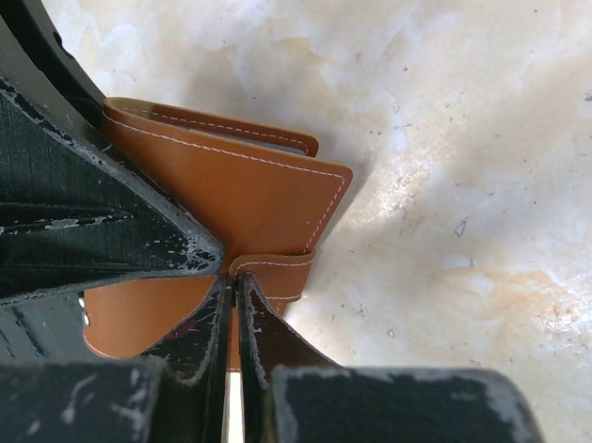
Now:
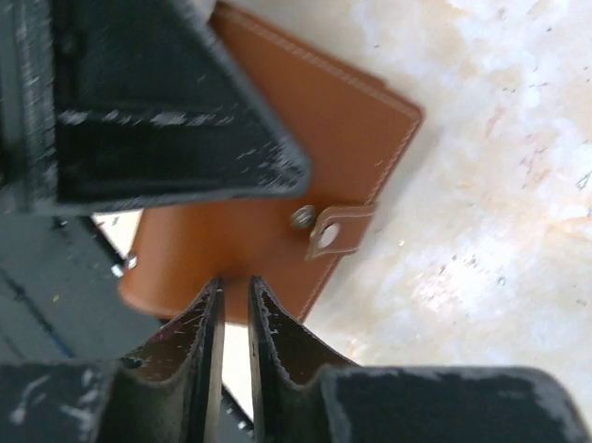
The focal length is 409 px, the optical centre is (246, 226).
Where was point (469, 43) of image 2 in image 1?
[332, 88]
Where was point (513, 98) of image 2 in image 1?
[380, 140]
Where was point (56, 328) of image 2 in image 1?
[44, 349]
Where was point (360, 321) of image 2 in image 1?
hidden
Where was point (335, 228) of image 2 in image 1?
moved
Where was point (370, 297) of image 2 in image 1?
hidden
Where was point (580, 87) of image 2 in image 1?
[444, 126]
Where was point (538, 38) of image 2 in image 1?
[396, 78]
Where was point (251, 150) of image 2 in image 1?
moved
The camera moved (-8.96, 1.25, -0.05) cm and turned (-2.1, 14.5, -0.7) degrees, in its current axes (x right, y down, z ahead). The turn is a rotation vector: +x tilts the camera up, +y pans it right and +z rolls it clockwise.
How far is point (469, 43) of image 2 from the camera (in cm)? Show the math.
Same point in image 1: (332, 88)
Lens distortion: small
Corrected for the turn = (332, 88) rotated by (2.1, -14.5, 0.7) degrees = (229, 75)
Parallax in x = 229 - 469 = -240 px
Pixels from centre = 229 - 246 = -17 px
Depth = (focal length * move right - pixels from centre * move ahead) / parallax = (409 * (-8.96) - (-17) * (-0.05)) / (-240) = (-3664.64 - 0.85) / (-240) = -3665.49 / (-240) = 15.3 cm
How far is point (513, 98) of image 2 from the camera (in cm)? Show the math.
Same point in image 1: (380, 140)
Lens distortion: small
Corrected for the turn = (380, 140) rotated by (2.1, -14.5, 0.7) degrees = (274, 130)
Parallax in x = 274 - 513 = -239 px
Pixels from centre = 274 - 246 = 28 px
Depth = (focal length * move right - pixels from centre * move ahead) / parallax = (409 * (-8.96) - 28 * (-0.05)) / (-239) = (-3664.64 - (-1.4)) / (-239) = -3663.24 / (-239) = 15.3 cm
